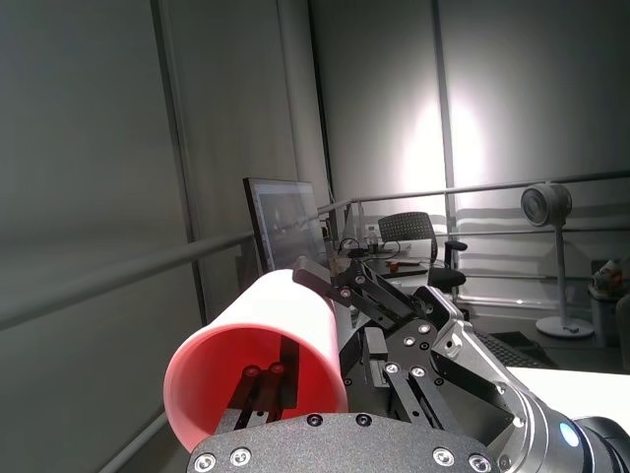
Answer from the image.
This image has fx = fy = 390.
Operator: What is the distance between the dark monitor at (x=280, y=222) and the white standing fan at (x=551, y=212), measured point to point? (in cm)
Robot: 200cm
Operator: what depth is the dark monitor at (x=280, y=222) at
(in cm)
Robot: 114cm
Operator: Estimate the camera's range to the grey rail at (x=473, y=188). (in cm)
Robot: 288cm
Operator: Depth comparison between the black office chair at (x=413, y=236) and the white standing fan at (x=551, y=212): which is farther?
Robot: the black office chair
Operator: What distance is the surface at (x=312, y=28) from the camera at? (in cm)
Robot: 317cm
